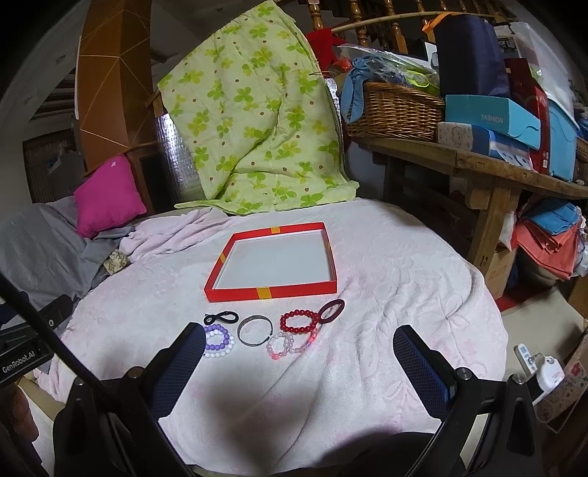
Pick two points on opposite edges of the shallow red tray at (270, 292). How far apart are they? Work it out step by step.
Real size ≈ 28.3 cm
Edges: (213, 266), (333, 257)
Size in pixels = √((333 - 213)² + (266 - 257)²) = 120 px
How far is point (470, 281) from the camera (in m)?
0.38
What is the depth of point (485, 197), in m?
0.43
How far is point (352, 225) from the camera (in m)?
0.66
